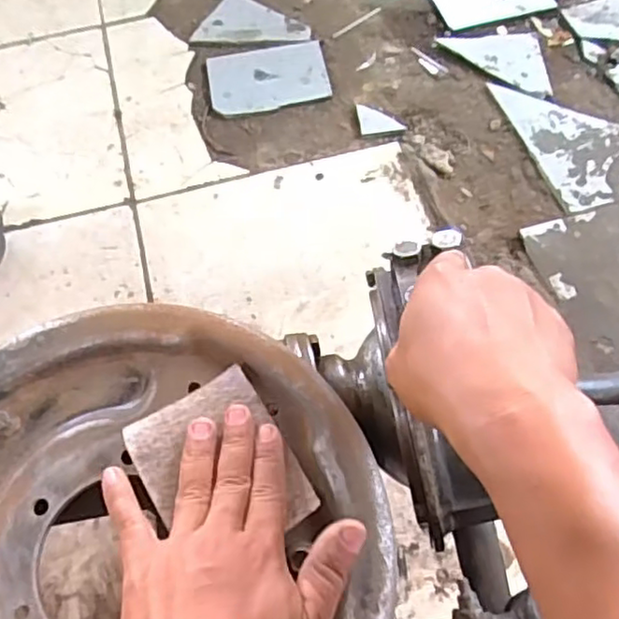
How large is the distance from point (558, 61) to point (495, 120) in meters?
0.158

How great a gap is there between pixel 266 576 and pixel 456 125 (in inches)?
31.45

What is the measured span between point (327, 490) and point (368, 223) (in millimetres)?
581

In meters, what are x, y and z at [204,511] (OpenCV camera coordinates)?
(-0.057, 0.110, 0.357)

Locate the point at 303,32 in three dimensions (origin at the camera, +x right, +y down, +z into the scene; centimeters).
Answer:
(-1.0, -44.2, 104.7)

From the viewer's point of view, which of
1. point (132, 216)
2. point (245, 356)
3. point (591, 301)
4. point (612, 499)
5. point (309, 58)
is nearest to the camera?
point (612, 499)

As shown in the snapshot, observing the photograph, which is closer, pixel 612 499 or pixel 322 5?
pixel 612 499

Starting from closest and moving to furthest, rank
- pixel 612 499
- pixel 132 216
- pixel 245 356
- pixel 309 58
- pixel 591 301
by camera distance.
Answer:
pixel 612 499
pixel 245 356
pixel 591 301
pixel 132 216
pixel 309 58

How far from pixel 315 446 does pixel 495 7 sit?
910 mm

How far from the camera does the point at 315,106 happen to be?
984 millimetres

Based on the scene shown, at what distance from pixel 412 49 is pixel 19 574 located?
925 mm

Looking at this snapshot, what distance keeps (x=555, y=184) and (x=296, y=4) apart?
51.8 centimetres

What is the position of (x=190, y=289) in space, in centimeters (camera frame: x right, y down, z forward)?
(-15.6, -2.6, 85.8)

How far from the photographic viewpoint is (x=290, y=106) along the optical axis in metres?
0.984

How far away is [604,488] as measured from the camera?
23.3 centimetres

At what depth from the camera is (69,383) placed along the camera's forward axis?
0.412m

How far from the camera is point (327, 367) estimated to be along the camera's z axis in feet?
1.477

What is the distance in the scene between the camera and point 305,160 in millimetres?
954

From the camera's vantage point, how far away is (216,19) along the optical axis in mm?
1063

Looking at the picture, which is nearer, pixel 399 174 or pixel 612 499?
pixel 612 499

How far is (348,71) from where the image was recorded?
3.320 ft

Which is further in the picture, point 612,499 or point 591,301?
point 591,301

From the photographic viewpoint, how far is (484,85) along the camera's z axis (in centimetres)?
98.0
